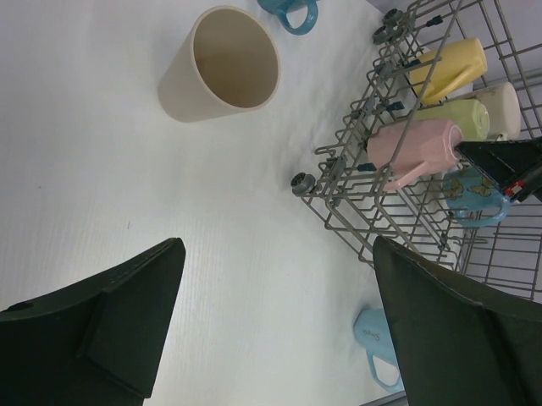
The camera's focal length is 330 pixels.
Input: Which is more close to camera, the spot at pixel (352, 68) or the spot at pixel (22, 188)?
[a] the spot at pixel (352, 68) [b] the spot at pixel (22, 188)
Output: b
Input: Pick the nearer of the spot at pixel (30, 154) and the spot at pixel (24, 332).
[a] the spot at pixel (24, 332) [b] the spot at pixel (30, 154)
Output: a
Input: Depth-wise, the spot at pixel (306, 331) or the spot at pixel (174, 199): which comes first?
[a] the spot at pixel (174, 199) [b] the spot at pixel (306, 331)
Output: a
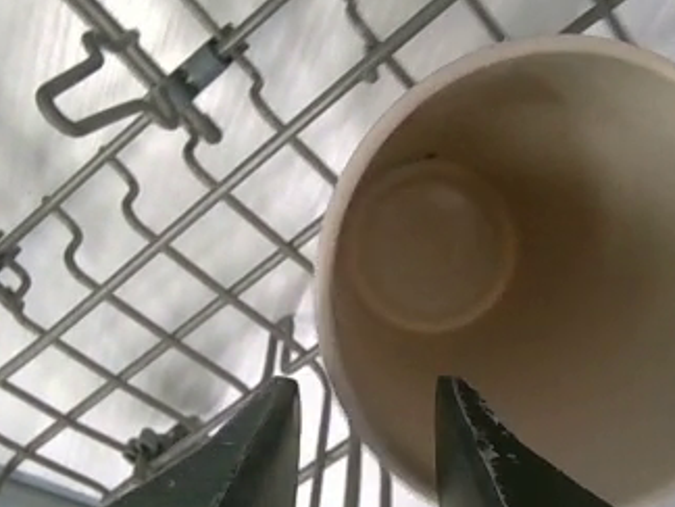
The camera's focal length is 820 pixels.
Input: Which is more close to camera, the spot at pixel (319, 435) or the spot at pixel (634, 361)?
[a] the spot at pixel (319, 435) [b] the spot at pixel (634, 361)
Output: b
Input: Pick the nearer of the spot at pixel (192, 435) and the spot at pixel (111, 26).
[a] the spot at pixel (192, 435) [b] the spot at pixel (111, 26)
Output: b
Input: Depth-wise, the spot at pixel (146, 134) or the spot at pixel (628, 201): which comes first?
[a] the spot at pixel (628, 201) [b] the spot at pixel (146, 134)
Output: a
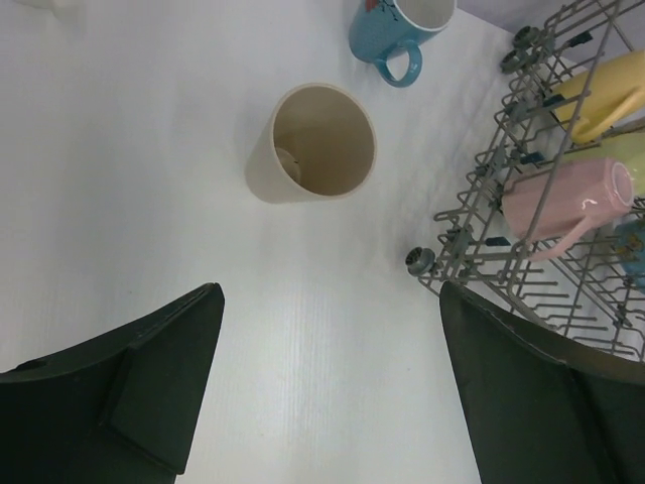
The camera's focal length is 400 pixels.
Input: Which is more close to camera, the spot at pixel (246, 195) or the spot at pixel (544, 115)?
[a] the spot at pixel (246, 195) [b] the spot at pixel (544, 115)
Output: a
Input: Depth-wise, the spot at pixel (298, 216) or the spot at pixel (99, 231): which comes first?
[a] the spot at pixel (99, 231) [b] the spot at pixel (298, 216)
Output: a
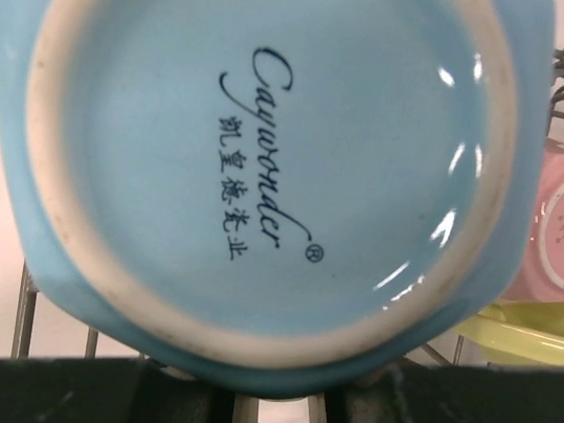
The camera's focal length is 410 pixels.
Input: Depth-wise, the spot at pixel (480, 318) or the spot at pixel (167, 327): which comes first?
[a] the spot at pixel (480, 318) [b] the spot at pixel (167, 327)
Output: b
